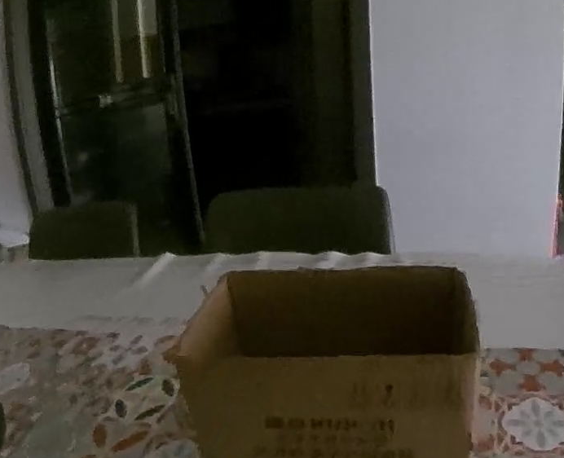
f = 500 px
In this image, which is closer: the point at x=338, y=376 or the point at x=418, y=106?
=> the point at x=338, y=376
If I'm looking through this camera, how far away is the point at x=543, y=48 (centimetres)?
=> 130.0 cm
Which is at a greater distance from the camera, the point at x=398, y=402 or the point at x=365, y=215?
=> the point at x=365, y=215
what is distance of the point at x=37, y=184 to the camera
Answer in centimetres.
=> 207.9 cm
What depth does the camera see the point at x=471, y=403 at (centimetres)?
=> 32.4 cm
